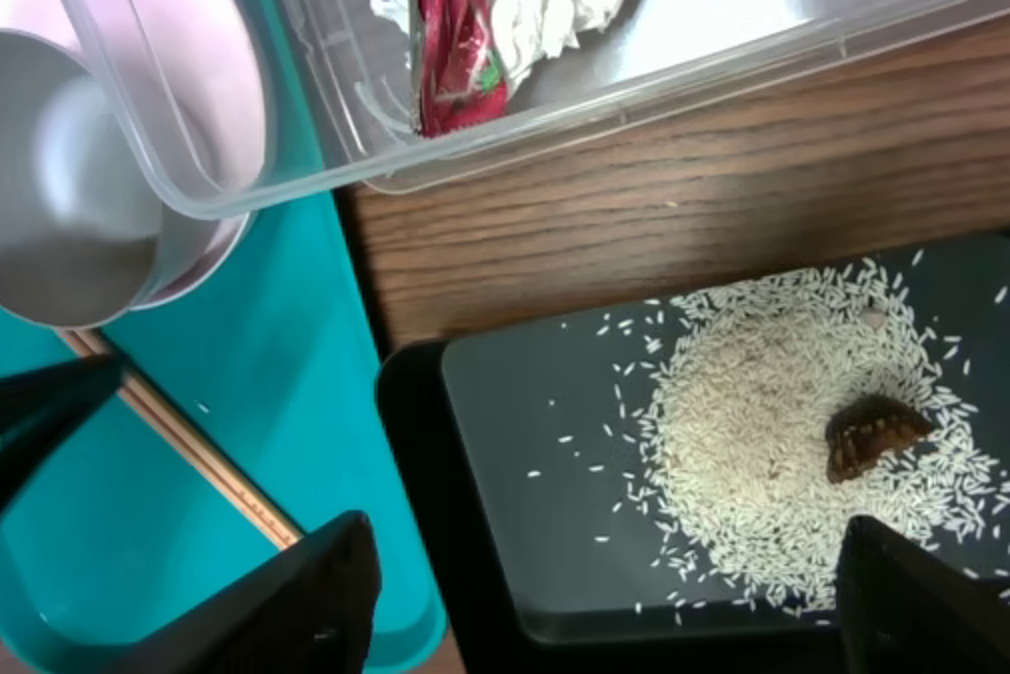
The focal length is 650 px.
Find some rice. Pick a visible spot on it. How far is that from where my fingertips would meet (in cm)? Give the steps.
Where the fingertips would meet: pixel (602, 550), depth ≈ 9.5 cm
Rice: pixel (781, 355), depth ≈ 26.8 cm
Ahead = object depth − fingertip depth = 26.8 − 9.5 = 17.3 cm
Right of the fingertips ≈ 7.3 cm
Down from the fingertips ≈ -1.7 cm
Distance = √(ahead² + right² + down²) = √(17.3² + 7.3² + (-1.7)²) = 18.9 cm
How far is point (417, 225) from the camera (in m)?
0.29
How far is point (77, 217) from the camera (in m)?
0.31
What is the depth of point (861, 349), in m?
0.26
